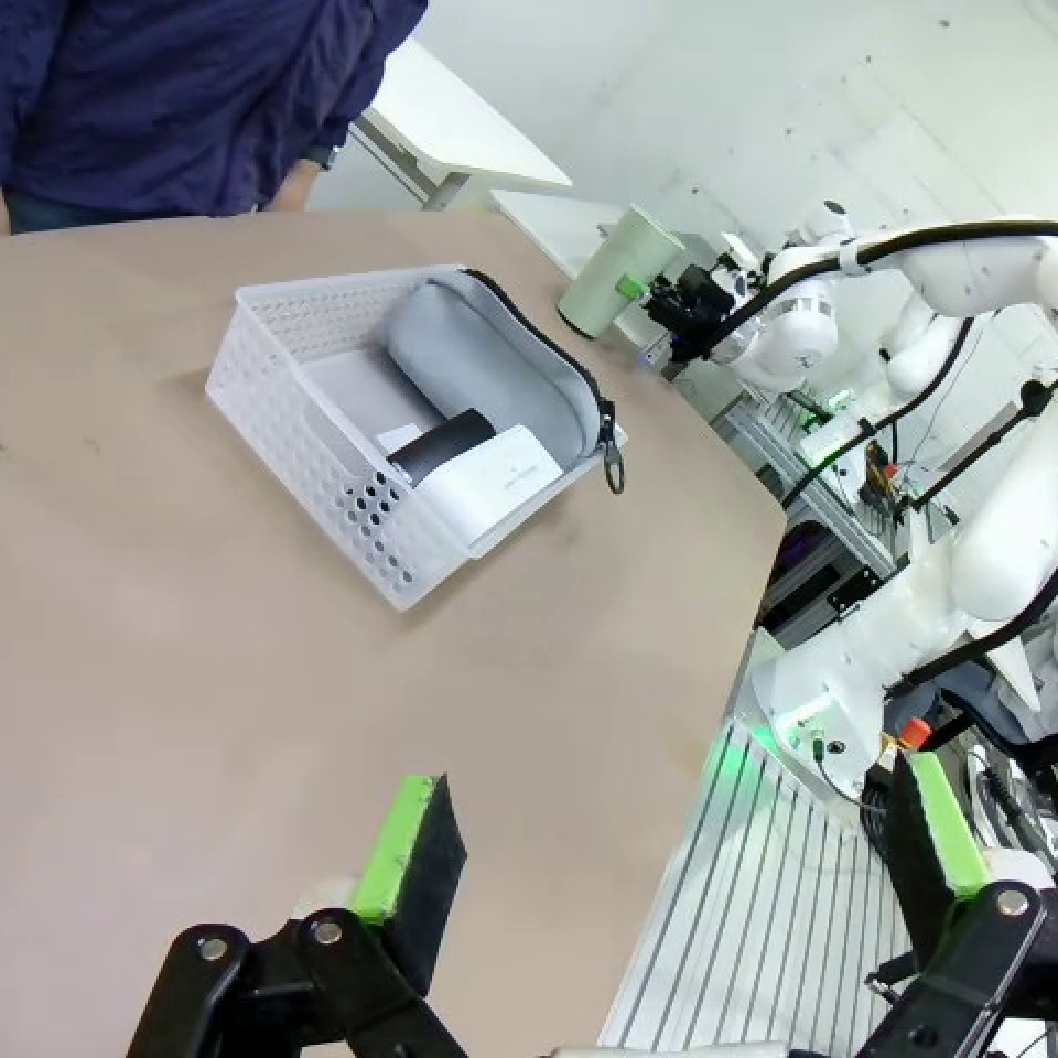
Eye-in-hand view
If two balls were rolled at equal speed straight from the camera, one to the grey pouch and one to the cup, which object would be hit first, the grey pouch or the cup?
The grey pouch.
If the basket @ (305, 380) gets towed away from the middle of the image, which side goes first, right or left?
Left.
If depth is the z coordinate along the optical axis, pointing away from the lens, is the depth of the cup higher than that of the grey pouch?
Yes.
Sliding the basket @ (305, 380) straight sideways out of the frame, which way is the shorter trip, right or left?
Left.
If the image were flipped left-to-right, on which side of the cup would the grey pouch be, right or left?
Right.
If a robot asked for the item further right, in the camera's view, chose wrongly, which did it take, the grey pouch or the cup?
The grey pouch.
